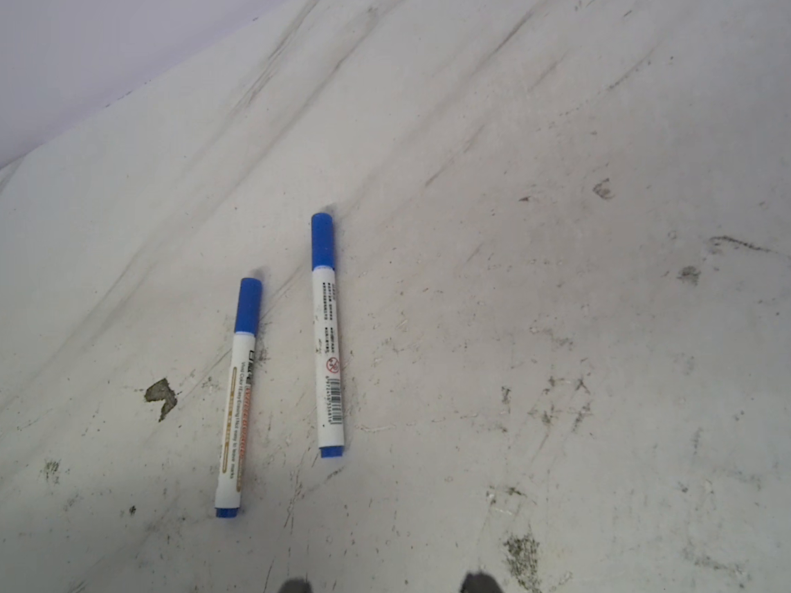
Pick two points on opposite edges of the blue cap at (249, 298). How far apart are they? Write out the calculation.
True size ≈ 3.3 cm
Opposite edges: (245, 332), (252, 278)
Apparent size = √((252 − 245)² + (332 − 278)²) = 54 px
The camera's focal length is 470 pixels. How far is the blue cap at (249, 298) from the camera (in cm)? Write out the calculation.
Distance = focal length × true size ÷ apparent size = 470 × 3.3 ÷ 54 = 28.7 cm
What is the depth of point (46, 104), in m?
0.435
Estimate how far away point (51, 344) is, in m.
0.396
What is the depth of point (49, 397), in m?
0.382
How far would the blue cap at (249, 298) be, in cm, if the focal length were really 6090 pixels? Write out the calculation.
Distance = focal length × true size ÷ apparent size = 6090 × 3.3 ÷ 54 = 372.2 cm
